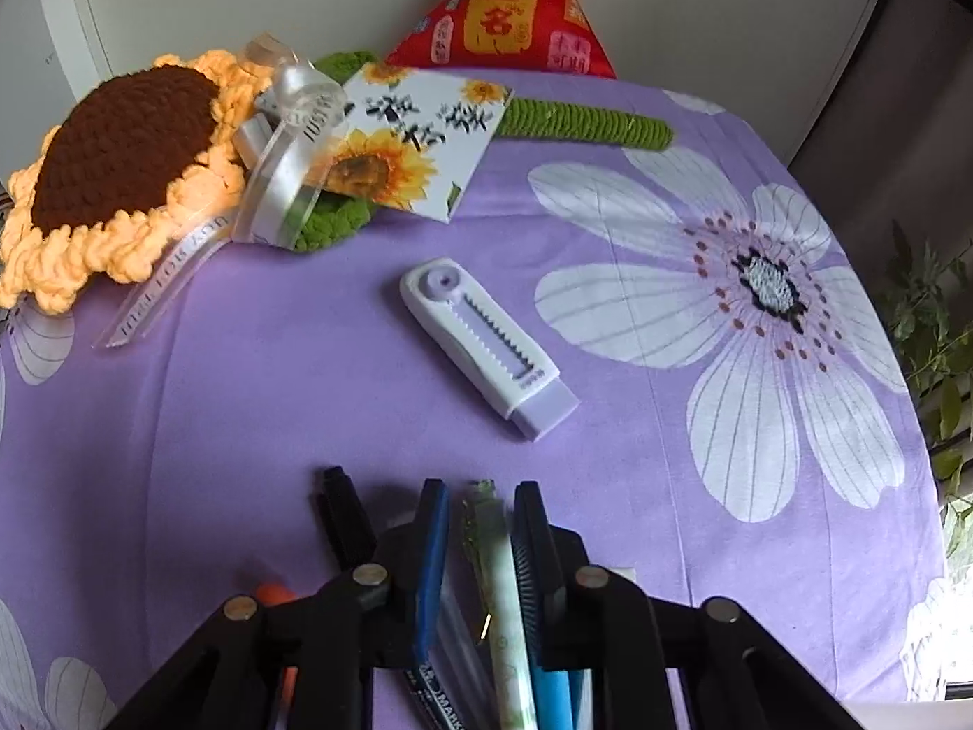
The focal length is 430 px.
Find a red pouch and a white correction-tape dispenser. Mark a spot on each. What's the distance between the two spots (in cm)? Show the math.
Red pouch: pixel (529, 19), depth ~ 25.4 cm
White correction-tape dispenser: pixel (486, 344), depth ~ 14.1 cm
Offset across the image ~ 28.9 cm
Depth offset = 25.4 - 14.1 = 11.3 cm
Distance = sqrt(offset across the image**2 + depth offset**2) = sqrt(28.9**2 + 11.3**2) = 31.0 cm
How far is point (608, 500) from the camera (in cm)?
13.6
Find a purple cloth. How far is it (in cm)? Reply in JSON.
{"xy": [141, 483], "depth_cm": 12.1}
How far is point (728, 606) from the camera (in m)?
0.06
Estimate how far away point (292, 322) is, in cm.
15.4
